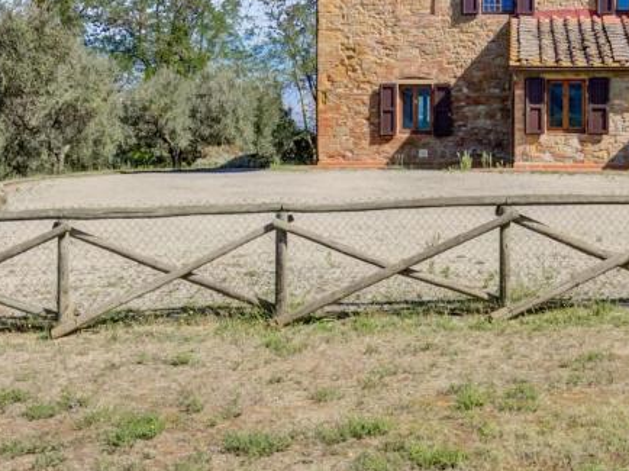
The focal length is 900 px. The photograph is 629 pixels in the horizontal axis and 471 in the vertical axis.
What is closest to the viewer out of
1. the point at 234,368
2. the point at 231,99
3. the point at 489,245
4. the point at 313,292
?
the point at 234,368

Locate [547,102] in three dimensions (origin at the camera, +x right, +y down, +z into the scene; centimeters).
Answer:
(569, -325, 2126)

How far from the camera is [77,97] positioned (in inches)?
1038

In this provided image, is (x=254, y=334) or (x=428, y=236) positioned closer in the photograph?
(x=254, y=334)

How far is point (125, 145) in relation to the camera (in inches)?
1223

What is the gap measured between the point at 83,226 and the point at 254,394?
7.90 metres

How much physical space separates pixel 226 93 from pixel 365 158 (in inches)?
399

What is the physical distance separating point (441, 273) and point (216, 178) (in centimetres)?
1303

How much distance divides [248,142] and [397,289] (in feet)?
79.5

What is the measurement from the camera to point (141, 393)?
671cm

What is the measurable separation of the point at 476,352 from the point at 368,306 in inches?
63.2

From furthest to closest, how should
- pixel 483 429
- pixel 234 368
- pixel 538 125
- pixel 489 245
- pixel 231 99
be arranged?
pixel 231 99, pixel 538 125, pixel 489 245, pixel 234 368, pixel 483 429

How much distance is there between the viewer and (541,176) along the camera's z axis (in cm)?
1941

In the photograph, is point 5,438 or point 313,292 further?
point 313,292

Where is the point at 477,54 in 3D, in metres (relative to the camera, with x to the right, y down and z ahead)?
(4.30, -4.78, 23.02)

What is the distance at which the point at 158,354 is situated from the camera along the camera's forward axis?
7.65 metres

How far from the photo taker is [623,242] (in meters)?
11.1

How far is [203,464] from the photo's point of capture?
17.6ft

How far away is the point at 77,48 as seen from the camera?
87.4ft

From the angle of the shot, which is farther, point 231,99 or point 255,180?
point 231,99

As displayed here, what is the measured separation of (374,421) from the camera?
18.9ft

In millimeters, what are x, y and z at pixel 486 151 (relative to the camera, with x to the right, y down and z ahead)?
(4507, -2196, 23090)

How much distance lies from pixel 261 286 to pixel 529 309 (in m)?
2.83
